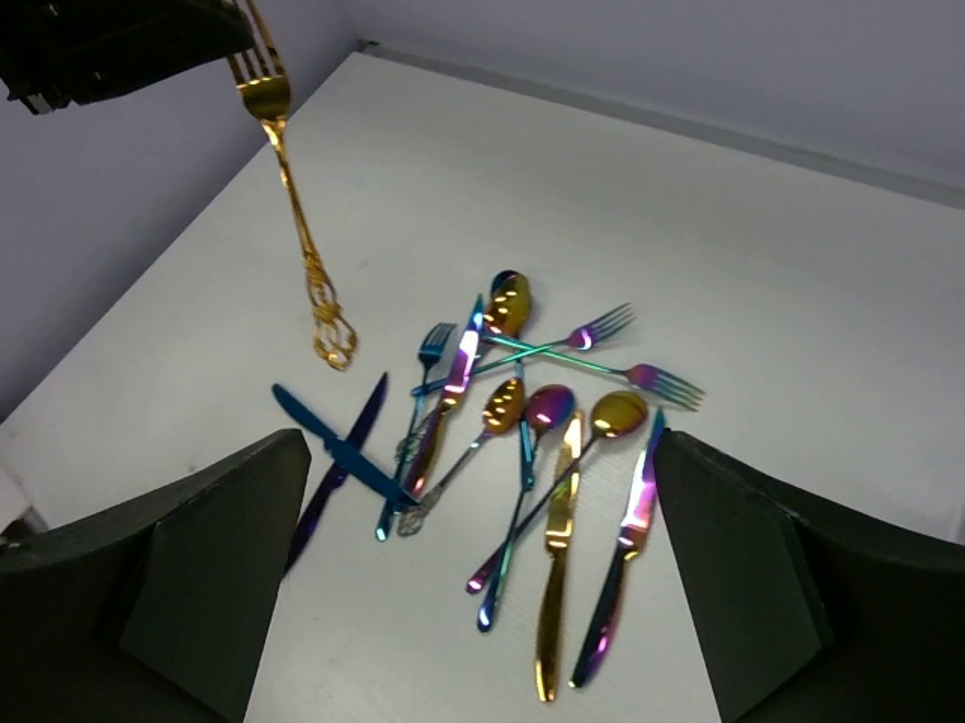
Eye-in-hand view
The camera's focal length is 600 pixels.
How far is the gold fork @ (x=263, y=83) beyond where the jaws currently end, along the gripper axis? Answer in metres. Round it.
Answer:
About 0.22 m.
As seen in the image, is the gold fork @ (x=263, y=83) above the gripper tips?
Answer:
Yes.
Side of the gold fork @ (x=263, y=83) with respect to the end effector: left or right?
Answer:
Easy: left.
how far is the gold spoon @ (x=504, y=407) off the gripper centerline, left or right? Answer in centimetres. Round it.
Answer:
About 2 cm right, I think.
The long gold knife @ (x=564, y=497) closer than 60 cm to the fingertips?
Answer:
yes
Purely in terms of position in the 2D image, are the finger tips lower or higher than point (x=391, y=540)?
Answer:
In the 2D image, the finger tips appear higher than point (x=391, y=540).
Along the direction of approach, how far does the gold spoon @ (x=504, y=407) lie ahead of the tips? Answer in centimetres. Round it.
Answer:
The gold spoon @ (x=504, y=407): 22 cm.
